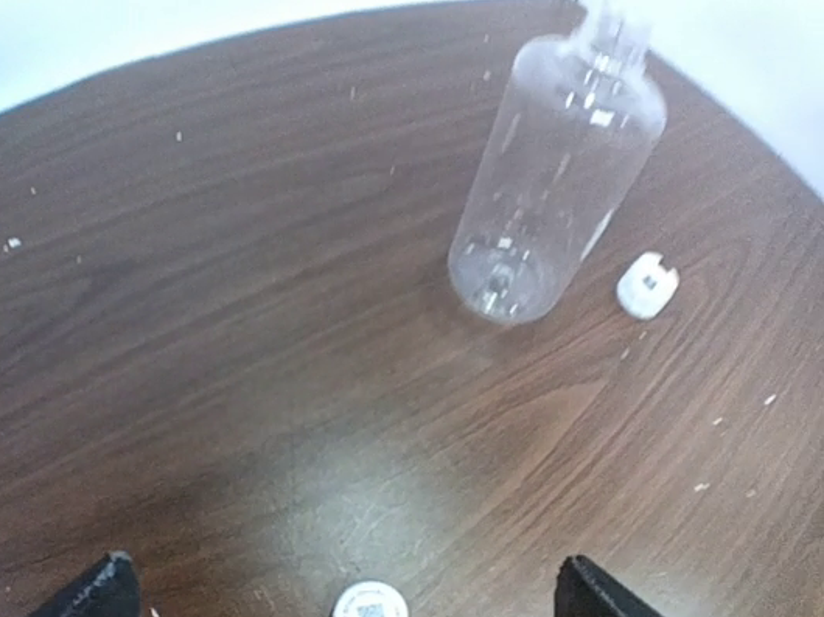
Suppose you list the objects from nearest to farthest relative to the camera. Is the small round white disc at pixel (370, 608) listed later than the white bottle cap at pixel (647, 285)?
No
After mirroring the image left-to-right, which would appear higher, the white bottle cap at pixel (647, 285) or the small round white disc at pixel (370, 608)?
The white bottle cap
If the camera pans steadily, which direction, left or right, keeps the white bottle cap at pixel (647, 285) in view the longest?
Right
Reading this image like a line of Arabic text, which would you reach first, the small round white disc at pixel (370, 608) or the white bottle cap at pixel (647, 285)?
The white bottle cap
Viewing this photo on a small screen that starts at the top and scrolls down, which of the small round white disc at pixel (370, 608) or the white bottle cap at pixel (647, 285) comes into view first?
The white bottle cap
